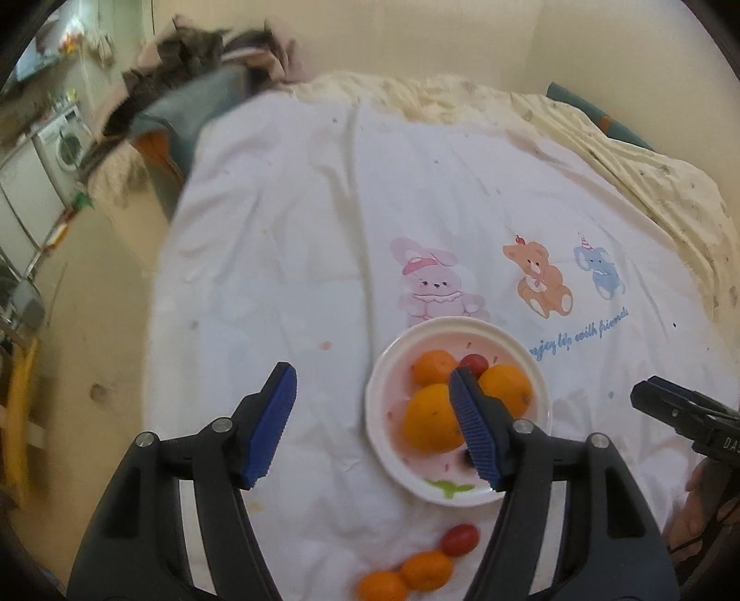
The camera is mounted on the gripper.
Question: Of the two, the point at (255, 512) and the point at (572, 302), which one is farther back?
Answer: The point at (572, 302) is more distant.

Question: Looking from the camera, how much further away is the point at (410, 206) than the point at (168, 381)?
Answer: It's 19.9 cm farther away.

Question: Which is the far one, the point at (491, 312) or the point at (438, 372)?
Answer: The point at (491, 312) is the farther one.

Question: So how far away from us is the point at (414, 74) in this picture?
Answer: It's 114.1 cm away.

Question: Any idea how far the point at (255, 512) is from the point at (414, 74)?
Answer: approx 168.3 cm

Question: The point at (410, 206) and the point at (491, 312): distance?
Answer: They're about 20.7 cm apart.

